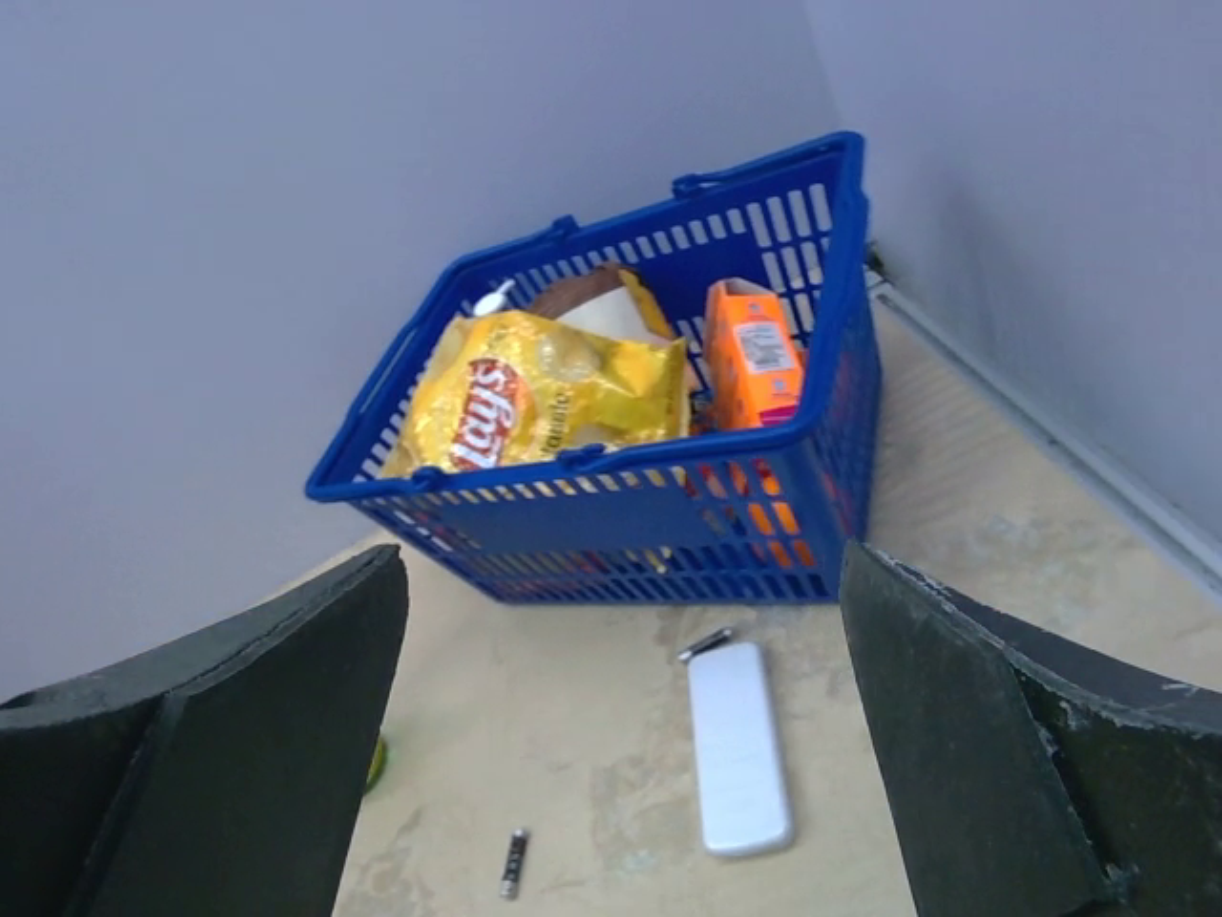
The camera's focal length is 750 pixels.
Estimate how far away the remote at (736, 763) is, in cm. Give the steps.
True size ≈ 13.1 cm
Edges: (717, 651), (751, 852)
Size in the image = √((751 − 717)² + (852 − 651)²) = 204 px
Distance from the camera = focal length × true size ÷ size in the image = 750 × 13.1 ÷ 204 = 48.2 cm
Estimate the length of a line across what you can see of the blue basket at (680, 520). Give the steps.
True size ≈ 31.1 cm
Edges: (592, 226), (592, 602)
Size in the image = 602 − 226 = 376 px
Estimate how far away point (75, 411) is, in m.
0.704
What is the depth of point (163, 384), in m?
0.710
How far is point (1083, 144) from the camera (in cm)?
36.5
